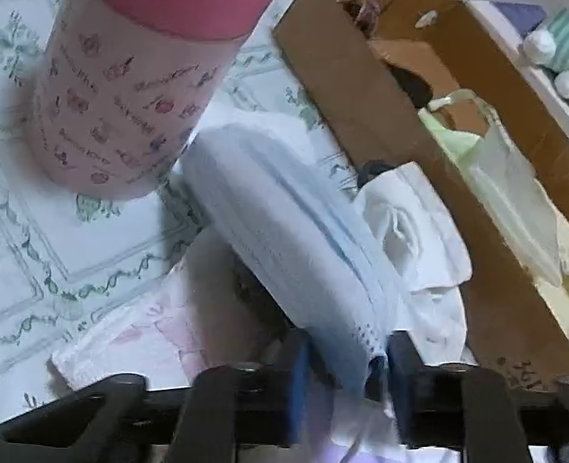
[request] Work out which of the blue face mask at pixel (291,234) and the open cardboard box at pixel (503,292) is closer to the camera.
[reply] blue face mask
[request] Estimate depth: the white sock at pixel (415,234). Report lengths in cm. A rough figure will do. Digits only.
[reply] 27
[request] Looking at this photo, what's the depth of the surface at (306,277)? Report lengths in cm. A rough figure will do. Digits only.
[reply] 16
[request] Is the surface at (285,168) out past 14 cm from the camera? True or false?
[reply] true
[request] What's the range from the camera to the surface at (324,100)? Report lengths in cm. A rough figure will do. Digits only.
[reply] 37
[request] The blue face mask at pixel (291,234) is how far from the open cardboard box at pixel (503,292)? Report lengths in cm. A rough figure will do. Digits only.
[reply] 18
